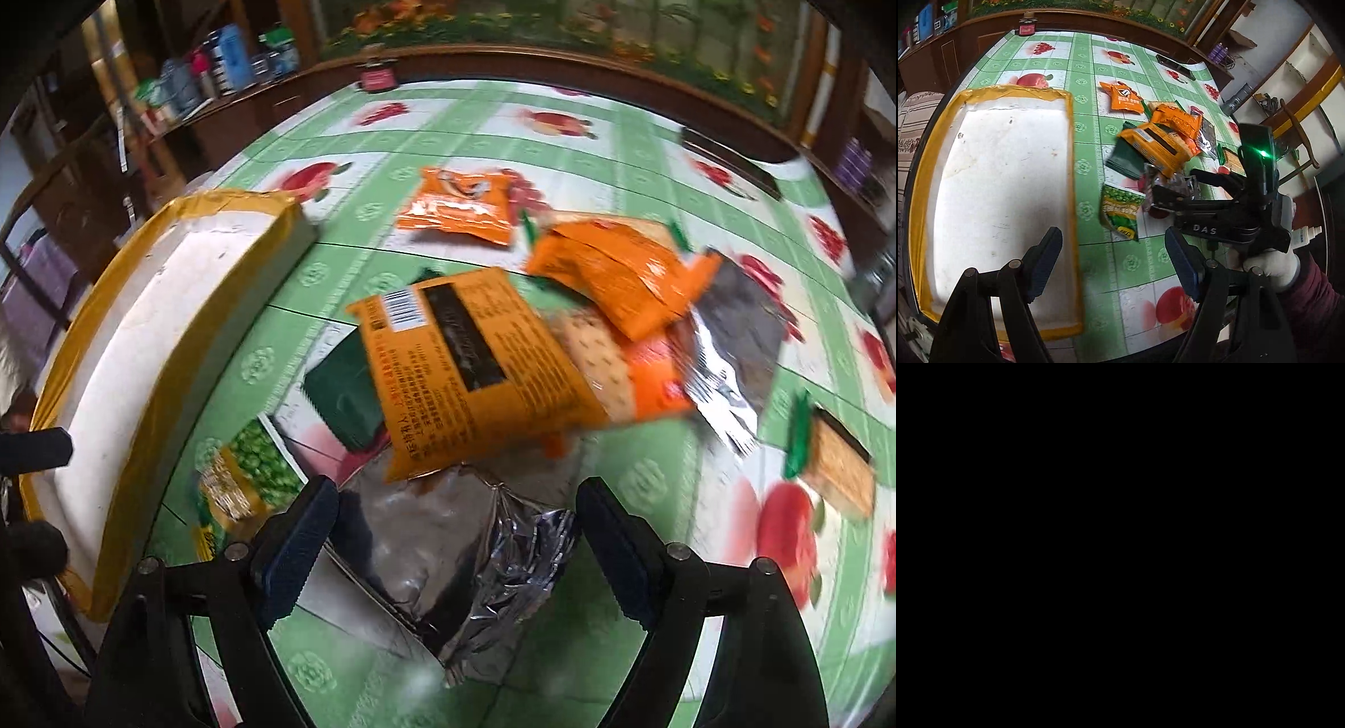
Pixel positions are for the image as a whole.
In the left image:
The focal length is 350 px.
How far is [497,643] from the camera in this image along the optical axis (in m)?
0.099

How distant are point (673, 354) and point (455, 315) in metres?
0.095

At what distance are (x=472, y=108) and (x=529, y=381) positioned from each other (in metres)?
0.385

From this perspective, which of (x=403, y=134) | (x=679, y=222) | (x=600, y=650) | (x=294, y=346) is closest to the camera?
(x=600, y=650)

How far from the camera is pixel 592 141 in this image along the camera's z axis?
28.1 centimetres

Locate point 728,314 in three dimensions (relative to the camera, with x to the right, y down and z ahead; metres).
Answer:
(0.120, -0.024, 0.114)

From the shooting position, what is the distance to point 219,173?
0.964 feet

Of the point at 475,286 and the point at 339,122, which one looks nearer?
the point at 475,286

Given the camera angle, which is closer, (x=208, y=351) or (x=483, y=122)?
(x=208, y=351)

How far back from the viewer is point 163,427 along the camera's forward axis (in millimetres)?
129

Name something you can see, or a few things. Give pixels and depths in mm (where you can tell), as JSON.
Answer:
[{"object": "pea packet", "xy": [242, 477], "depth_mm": 123}, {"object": "tray", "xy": [180, 346], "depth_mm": 133}, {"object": "barcoded packet", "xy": [469, 364], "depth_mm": 123}, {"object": "cracker pack", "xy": [839, 466]}, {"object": "silver packet", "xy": [447, 563], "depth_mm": 94}]

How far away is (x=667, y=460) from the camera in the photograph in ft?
0.420

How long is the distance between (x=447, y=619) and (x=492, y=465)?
6.5cm

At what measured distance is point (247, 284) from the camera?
168 millimetres

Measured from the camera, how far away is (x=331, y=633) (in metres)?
0.103

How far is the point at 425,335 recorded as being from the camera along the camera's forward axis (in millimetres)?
132

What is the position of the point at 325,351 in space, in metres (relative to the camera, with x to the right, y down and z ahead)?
(-0.063, -0.007, 0.171)

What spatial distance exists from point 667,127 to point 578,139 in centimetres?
20.5
